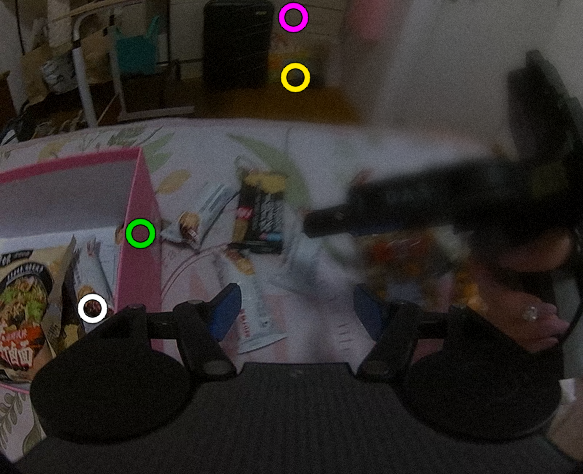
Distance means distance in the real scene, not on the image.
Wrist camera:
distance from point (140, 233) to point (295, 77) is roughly 64.4 in
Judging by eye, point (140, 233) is 7.3 in from the camera.
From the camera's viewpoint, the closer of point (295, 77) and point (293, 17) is point (293, 17).
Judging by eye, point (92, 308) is 7.3 in from the camera.
